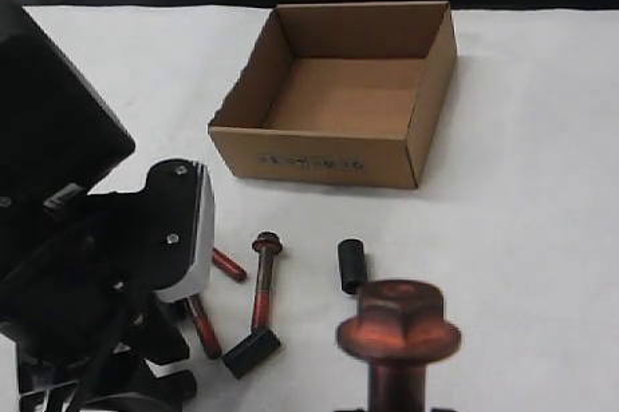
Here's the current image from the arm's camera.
Planning a pinch grasp: is the open brown cardboard box narrower than the 8 in finger gap? Answer in JSON.

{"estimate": true}

Out of the copper-coloured hex-head bolt and the open brown cardboard box, which is closer in? Answer in JSON.

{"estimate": "copper-coloured hex-head bolt"}

